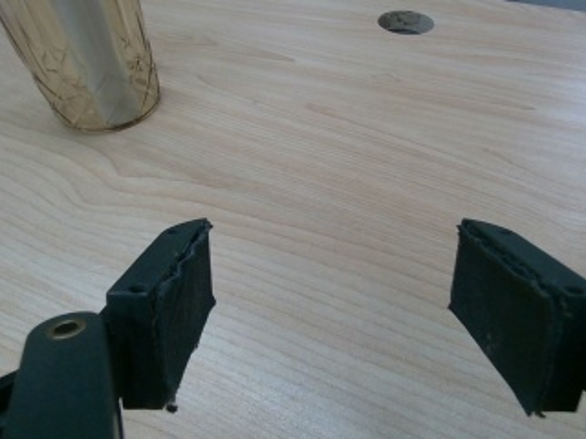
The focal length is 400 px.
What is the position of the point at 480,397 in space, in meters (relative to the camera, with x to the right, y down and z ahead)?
(0.070, 0.067, 0.146)

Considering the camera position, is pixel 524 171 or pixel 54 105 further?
pixel 54 105

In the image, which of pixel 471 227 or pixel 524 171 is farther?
pixel 524 171

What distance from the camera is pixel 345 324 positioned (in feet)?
0.547

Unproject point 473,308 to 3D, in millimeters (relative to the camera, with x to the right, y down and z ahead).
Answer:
(43, 21, 95)

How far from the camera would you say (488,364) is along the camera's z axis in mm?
154

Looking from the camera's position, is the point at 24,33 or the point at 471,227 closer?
the point at 471,227

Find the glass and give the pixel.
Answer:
(94, 64)

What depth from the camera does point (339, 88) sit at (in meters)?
0.283

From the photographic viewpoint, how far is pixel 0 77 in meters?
0.306

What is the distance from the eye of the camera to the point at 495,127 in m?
0.250

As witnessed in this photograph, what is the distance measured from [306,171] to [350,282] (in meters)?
0.077

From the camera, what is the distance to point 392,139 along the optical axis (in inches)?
9.60

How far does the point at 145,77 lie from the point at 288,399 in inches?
8.31

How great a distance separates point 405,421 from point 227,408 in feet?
0.213

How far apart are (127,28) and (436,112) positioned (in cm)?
19.7

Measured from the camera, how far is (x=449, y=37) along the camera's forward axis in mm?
330

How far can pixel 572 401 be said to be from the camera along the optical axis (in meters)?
0.072
